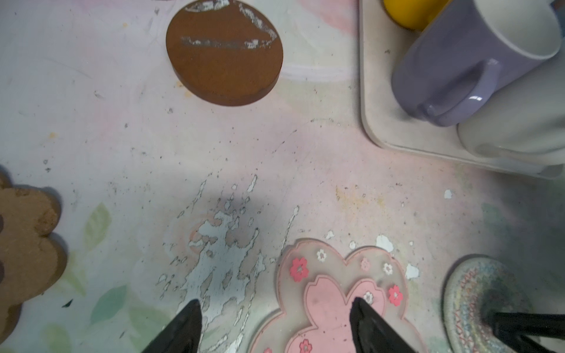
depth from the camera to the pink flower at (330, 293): 167 mm
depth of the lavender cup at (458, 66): 164 mm
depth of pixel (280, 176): 184 mm
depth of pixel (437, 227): 203 mm
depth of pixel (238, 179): 176 mm
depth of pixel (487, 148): 207 mm
